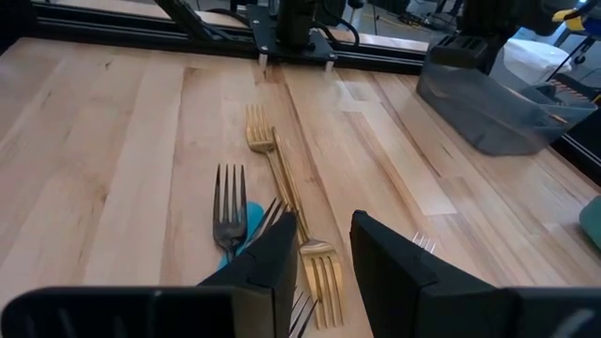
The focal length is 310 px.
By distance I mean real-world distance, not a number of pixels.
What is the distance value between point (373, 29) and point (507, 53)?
1.736 m

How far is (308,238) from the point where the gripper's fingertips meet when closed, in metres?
0.140

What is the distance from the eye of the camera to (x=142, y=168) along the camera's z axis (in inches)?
10.42

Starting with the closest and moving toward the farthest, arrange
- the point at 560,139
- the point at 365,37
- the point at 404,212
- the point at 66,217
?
the point at 66,217 → the point at 404,212 → the point at 560,139 → the point at 365,37

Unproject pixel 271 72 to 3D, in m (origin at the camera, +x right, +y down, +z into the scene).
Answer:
(-0.040, -0.143, 0.444)

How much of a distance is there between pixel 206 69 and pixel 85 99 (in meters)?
0.149

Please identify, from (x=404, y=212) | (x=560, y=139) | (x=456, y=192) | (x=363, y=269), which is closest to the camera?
(x=363, y=269)

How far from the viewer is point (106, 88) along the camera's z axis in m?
0.339

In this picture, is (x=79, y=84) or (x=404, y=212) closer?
(x=404, y=212)

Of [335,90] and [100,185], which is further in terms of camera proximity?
[335,90]

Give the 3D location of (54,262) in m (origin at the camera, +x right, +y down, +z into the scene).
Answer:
(-0.157, 0.059, 0.194)

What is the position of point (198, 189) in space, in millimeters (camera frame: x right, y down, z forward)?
(-86, 16, 261)

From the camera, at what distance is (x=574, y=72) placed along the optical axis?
3.522 metres

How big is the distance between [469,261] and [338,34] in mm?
501

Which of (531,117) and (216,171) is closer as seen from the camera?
(216,171)

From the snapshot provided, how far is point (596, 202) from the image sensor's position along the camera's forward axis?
1.020 ft

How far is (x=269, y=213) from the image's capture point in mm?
256

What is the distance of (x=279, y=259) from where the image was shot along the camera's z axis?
0.069 meters

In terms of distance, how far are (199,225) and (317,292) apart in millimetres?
102

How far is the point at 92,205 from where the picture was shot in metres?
0.229

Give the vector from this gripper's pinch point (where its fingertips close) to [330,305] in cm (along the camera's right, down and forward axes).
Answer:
(1.1, 7.4, 9.9)

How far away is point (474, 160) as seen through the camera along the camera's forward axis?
38.3cm

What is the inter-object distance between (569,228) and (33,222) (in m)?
0.487

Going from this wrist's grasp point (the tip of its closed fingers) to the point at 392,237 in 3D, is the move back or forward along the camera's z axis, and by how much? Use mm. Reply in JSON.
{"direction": "back", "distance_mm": 25}

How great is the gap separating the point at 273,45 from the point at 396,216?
0.313 m

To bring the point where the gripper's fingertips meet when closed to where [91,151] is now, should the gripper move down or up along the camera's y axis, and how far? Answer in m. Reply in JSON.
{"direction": "up", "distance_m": 0.035}

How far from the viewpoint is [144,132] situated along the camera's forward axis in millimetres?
298
